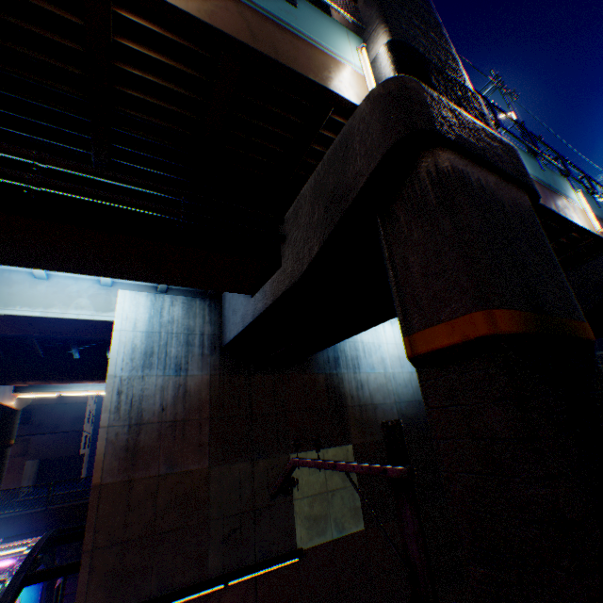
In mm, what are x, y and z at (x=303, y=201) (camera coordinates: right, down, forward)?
(55, -2335, 7016)

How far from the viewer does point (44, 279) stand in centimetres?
966

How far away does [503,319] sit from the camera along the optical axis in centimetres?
379

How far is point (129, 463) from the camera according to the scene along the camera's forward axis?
29.5ft

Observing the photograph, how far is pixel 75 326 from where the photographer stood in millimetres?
10352

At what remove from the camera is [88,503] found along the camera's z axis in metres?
16.9

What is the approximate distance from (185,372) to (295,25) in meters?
9.99

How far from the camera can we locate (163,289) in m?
11.2

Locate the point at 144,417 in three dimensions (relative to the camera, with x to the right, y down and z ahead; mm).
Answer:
(-4988, 3700, 9586)

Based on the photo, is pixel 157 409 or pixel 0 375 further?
pixel 0 375

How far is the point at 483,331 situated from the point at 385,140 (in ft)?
10.7

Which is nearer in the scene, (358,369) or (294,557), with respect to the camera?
(294,557)

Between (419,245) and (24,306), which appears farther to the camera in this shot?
(24,306)

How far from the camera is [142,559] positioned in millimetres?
8344

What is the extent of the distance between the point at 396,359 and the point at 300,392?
6228 mm

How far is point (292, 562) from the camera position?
33.2 feet

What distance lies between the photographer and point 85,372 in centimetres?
1841

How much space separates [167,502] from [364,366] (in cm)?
959

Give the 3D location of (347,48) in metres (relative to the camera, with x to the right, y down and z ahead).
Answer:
(0.94, -5.21, 6.21)

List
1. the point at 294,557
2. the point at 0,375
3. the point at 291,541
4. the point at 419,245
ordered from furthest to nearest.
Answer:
1. the point at 0,375
2. the point at 291,541
3. the point at 294,557
4. the point at 419,245

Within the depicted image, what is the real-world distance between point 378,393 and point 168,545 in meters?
9.95

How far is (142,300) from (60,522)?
14744 millimetres

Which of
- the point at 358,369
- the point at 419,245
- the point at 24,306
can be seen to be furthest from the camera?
the point at 358,369
